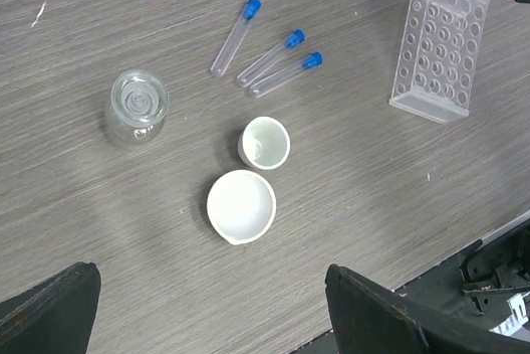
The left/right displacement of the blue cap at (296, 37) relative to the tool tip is 0.08 meters to the right.
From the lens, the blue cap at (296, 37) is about 0.38 meters away.
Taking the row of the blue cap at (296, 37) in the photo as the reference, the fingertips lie below it.
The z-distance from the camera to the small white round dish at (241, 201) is 0.36 meters.
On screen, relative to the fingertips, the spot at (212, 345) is lower.
